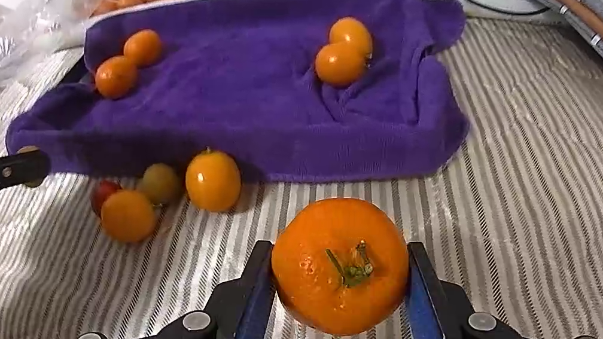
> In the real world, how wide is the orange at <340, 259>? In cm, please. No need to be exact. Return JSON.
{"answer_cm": 4}
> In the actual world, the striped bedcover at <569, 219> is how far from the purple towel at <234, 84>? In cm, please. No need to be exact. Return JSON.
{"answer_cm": 26}
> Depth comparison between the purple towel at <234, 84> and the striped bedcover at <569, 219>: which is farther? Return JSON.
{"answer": "purple towel"}
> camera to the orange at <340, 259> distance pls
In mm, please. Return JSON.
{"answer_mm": 97}
